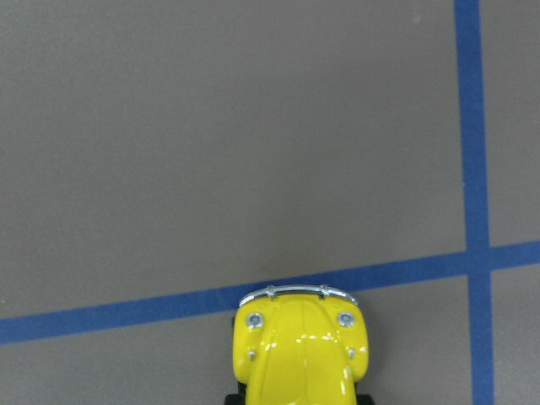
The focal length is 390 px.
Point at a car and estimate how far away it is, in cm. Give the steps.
Pixel: (300, 349)
Endpoints: (233, 344), (367, 344)
Apparent span = 367 - 233 = 134 px
Actual span ~ 4.5 cm
Depth = focal length * actual span / apparent span = 390 * 4.5 / 134 = 13.1 cm
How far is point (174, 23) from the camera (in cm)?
14.1
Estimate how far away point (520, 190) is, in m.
0.164
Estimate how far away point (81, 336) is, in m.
0.153
